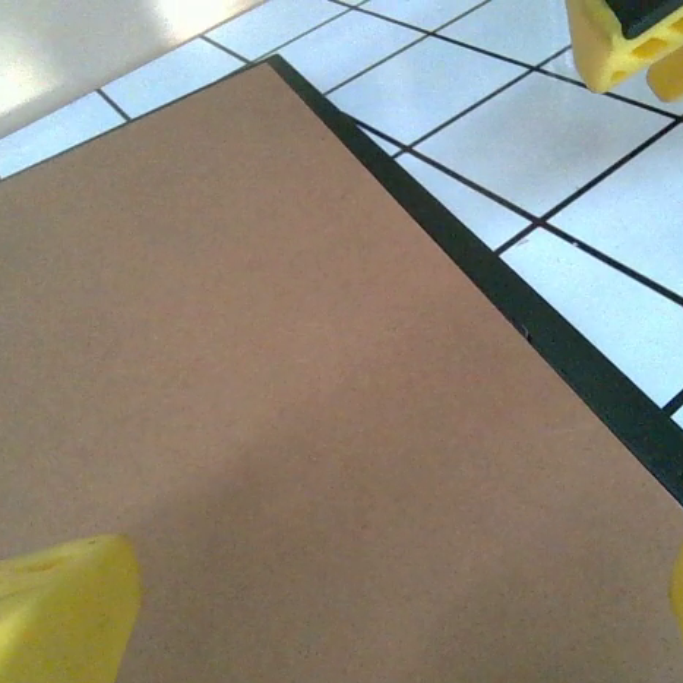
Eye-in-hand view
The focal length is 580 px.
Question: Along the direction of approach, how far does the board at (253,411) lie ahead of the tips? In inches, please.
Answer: 4.9

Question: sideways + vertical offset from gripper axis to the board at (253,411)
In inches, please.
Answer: 2.3 to the left, then 1.9 down

